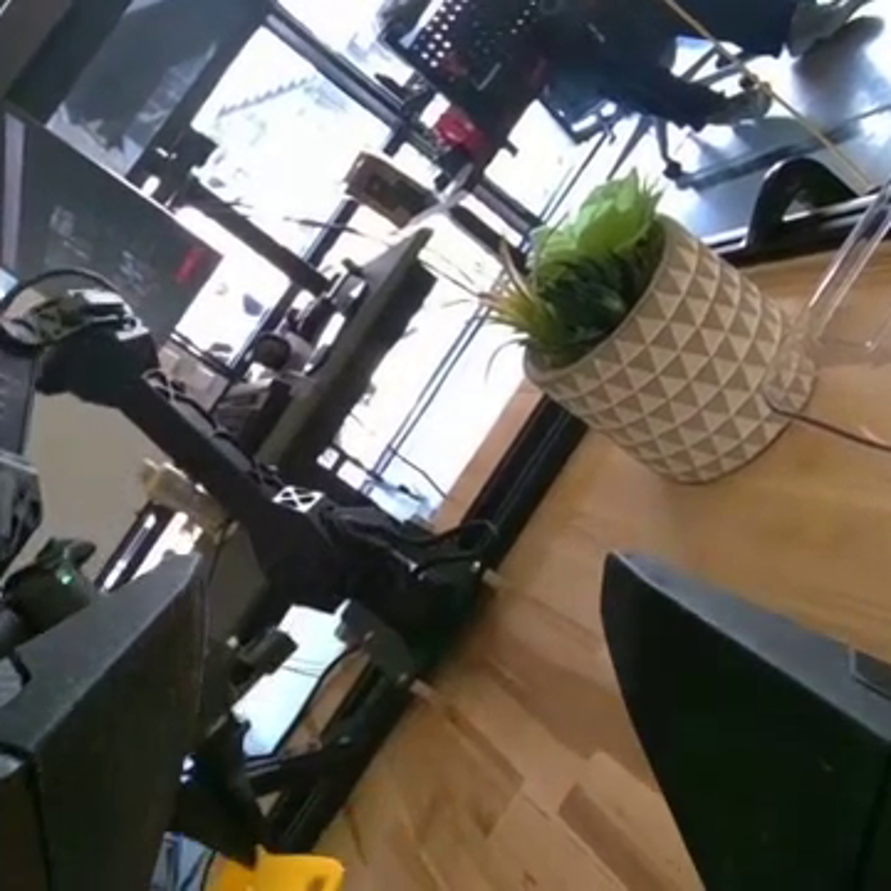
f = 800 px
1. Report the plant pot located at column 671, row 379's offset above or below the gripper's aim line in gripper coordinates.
71 millimetres down
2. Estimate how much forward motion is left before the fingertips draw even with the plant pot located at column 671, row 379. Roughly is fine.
351 millimetres
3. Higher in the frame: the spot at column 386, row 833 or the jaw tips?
the jaw tips
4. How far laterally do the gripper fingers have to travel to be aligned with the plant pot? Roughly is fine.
183 millimetres right
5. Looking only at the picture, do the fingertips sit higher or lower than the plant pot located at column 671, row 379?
lower
